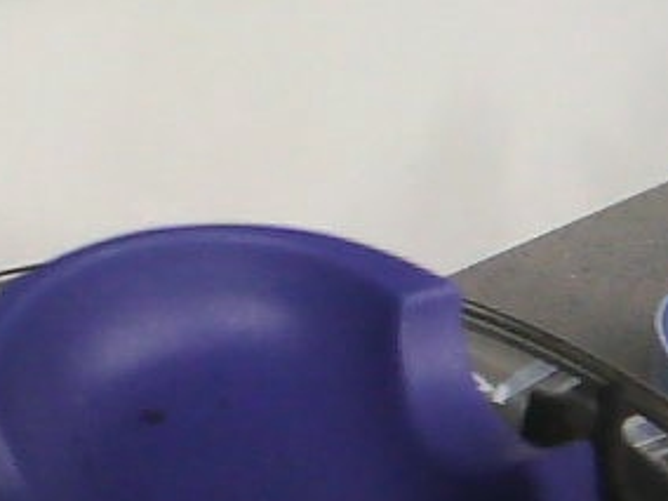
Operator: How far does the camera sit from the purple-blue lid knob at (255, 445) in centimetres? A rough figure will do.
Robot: 11
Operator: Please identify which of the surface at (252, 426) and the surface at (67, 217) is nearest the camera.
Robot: surface at (252, 426)
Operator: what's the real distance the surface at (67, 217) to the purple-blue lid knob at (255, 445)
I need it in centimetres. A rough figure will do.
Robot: 41
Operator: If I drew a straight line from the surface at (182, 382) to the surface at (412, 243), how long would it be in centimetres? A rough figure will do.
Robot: 55
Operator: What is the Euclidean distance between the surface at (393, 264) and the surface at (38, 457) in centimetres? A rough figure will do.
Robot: 4
